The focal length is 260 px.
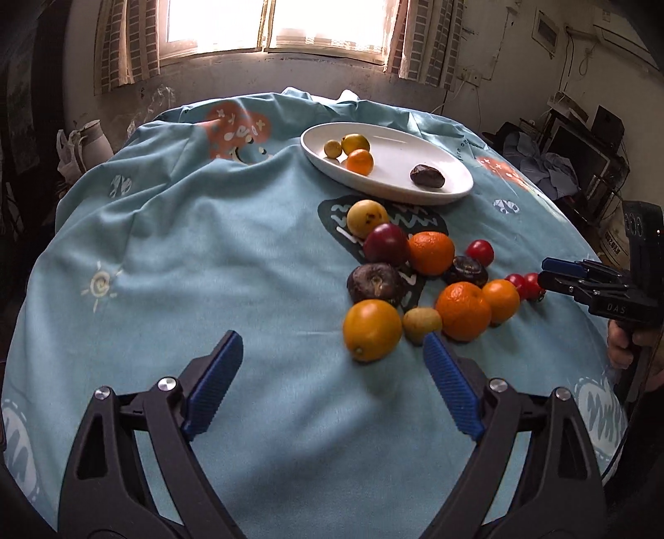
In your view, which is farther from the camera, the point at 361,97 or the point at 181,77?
the point at 361,97

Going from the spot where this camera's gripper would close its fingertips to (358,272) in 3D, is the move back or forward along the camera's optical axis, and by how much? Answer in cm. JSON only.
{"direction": "forward", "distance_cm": 6.0}

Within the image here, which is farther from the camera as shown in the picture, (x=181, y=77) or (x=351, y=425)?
(x=181, y=77)

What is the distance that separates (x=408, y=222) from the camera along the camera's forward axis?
0.858ft

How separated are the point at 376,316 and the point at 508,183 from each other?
462 millimetres

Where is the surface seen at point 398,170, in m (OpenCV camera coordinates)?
(0.097, -0.137, 0.350)

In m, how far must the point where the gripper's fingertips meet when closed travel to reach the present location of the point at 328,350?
0.039

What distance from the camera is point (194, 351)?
0.143 metres

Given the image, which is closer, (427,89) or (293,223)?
(293,223)

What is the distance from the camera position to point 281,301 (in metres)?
0.183

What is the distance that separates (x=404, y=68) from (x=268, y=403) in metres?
1.107

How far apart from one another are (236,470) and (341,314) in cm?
12.9

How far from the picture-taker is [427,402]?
0.468 feet

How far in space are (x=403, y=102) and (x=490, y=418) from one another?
1.351 meters

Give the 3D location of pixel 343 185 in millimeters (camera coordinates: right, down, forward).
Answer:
(14, -95, 299)

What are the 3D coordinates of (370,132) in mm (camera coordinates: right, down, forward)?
(69, -238, 419)

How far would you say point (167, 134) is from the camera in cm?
27.8

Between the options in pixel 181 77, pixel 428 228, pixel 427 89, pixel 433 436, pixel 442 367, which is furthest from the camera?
pixel 427 89

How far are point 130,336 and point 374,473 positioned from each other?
186mm

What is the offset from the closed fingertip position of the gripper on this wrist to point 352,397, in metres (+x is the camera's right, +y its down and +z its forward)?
(0.013, 0.047, 0.010)

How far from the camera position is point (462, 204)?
1.032ft

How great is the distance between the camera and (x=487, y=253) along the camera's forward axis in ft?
0.746

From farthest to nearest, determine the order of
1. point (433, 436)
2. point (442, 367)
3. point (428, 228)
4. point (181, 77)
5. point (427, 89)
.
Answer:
point (427, 89)
point (181, 77)
point (428, 228)
point (433, 436)
point (442, 367)

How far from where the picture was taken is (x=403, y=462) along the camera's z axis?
0.113m

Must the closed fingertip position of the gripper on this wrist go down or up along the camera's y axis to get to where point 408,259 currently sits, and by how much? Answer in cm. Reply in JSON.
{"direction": "up", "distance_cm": 3.8}

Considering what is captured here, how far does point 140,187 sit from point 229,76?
960mm

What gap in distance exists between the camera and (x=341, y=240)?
0.234 m
